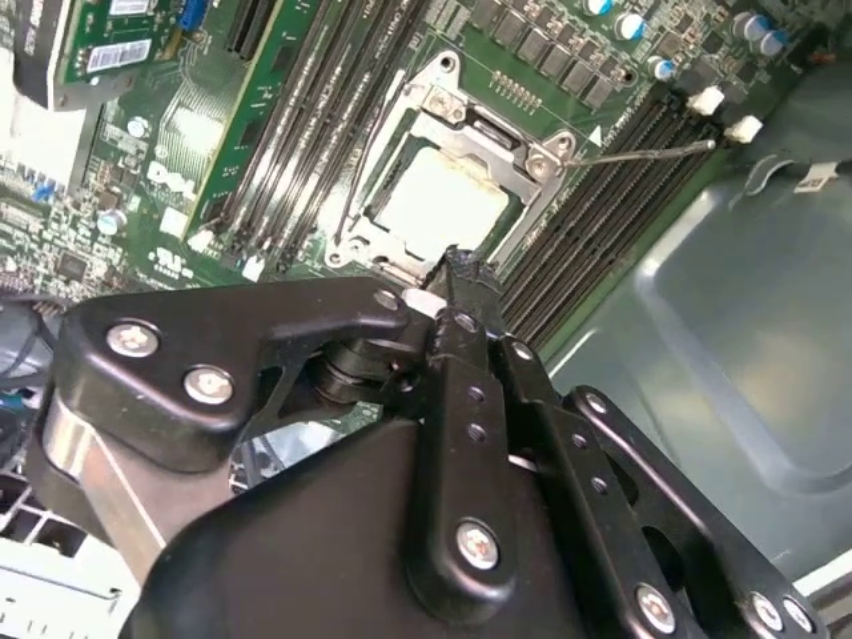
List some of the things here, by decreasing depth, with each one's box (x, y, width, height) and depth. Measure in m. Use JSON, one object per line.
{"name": "blue capacitor", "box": [96, 209, 32, 28], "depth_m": 0.221}
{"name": "white plastic connector", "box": [724, 114, 39, 30], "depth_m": 0.192}
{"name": "green computer motherboard", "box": [0, 0, 843, 346], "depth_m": 0.191}
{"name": "blue capacitor", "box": [647, 56, 29, 27], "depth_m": 0.190}
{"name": "white plastic connector", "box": [687, 85, 37, 31], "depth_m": 0.186}
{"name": "blue capacitor", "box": [752, 29, 37, 28], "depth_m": 0.185}
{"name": "blue capacitor", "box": [732, 12, 39, 31], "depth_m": 0.183}
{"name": "blue capacitor", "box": [615, 12, 31, 28], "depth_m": 0.183}
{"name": "green RAM module", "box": [193, 0, 128, 220], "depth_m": 0.171}

